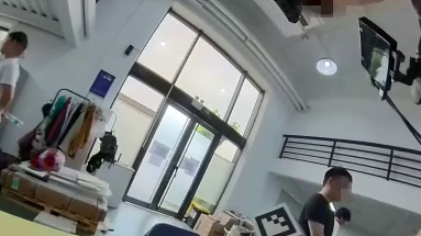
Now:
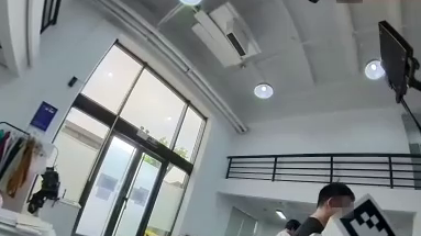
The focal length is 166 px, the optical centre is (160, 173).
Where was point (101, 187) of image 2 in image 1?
[154, 154]
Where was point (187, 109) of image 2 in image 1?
[244, 80]
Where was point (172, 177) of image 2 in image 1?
[223, 150]
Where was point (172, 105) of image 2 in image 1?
[227, 76]
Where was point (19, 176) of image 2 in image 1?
[80, 137]
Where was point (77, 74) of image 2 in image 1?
[133, 42]
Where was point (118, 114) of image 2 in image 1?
[173, 83]
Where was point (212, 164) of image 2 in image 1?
[266, 141]
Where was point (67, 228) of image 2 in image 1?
[120, 190]
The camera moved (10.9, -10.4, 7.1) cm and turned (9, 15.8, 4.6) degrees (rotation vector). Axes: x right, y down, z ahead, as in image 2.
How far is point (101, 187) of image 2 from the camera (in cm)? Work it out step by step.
Match in image 1: (154, 154)
Lens distortion: small
Without the rotation = (154, 154) rotated by (-9, -15.8, -4.6) degrees = (106, 182)
Disparity in x = 106 − 101 = 5 px, too small to triangulate
Estimated depth ≈ 335.1 cm
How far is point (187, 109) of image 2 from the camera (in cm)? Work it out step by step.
Match in image 1: (244, 80)
Lens distortion: too large to triangulate
Estimated depth ≈ 476.1 cm
